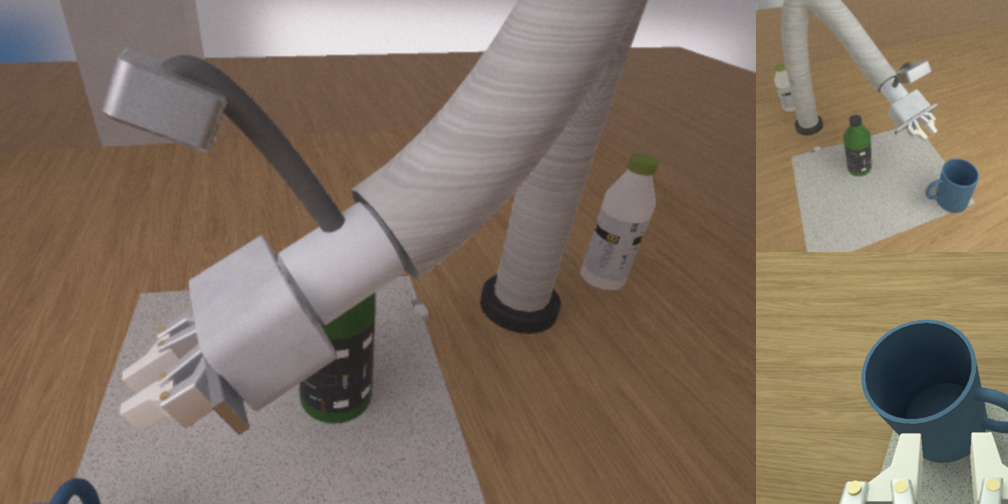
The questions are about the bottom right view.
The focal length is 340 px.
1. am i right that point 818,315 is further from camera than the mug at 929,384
yes
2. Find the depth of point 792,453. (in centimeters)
36.6 cm
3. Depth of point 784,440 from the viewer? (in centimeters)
37.6 cm
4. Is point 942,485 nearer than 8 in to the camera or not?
no
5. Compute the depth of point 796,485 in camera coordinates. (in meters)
0.348 m
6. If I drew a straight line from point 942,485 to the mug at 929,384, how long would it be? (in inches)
3.8 in
